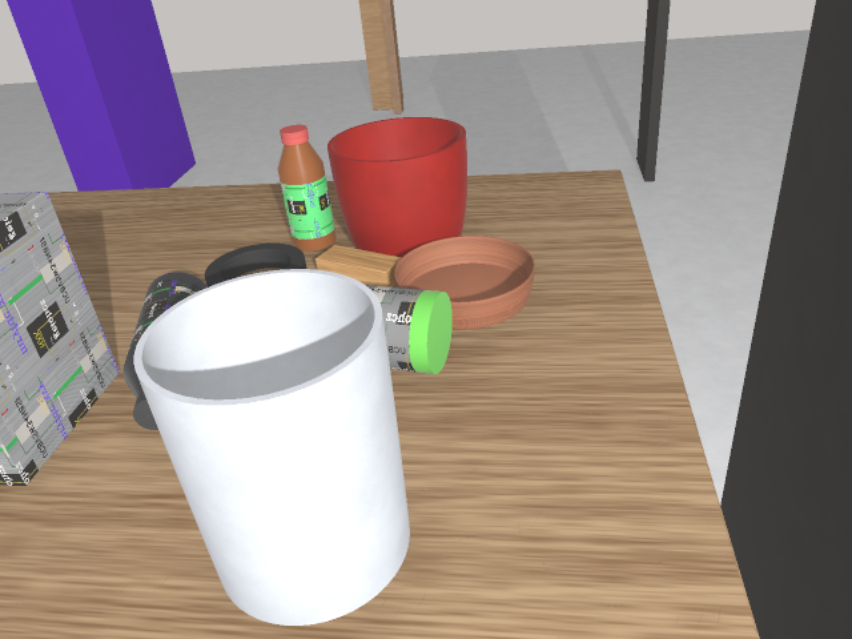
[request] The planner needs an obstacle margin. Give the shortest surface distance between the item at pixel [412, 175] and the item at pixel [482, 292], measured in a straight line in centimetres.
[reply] 2.6
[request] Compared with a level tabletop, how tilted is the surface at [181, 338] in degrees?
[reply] 90
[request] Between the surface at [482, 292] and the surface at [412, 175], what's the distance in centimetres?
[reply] 14.1
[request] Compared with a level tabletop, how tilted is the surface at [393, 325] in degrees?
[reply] 51
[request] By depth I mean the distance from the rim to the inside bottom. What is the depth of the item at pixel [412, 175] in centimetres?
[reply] 11.1
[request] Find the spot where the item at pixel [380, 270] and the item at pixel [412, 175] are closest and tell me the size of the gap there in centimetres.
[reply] 2.0
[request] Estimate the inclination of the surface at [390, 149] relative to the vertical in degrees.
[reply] 2
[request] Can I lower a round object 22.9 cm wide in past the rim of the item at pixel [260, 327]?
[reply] nope
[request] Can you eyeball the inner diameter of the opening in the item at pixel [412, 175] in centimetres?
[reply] 14.3
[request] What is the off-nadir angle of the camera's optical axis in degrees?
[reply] 58
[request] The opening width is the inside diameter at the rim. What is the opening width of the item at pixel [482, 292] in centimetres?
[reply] 13.4
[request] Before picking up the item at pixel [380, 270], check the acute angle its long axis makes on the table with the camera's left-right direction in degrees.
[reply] 30
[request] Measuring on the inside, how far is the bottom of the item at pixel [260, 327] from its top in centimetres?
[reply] 15.9
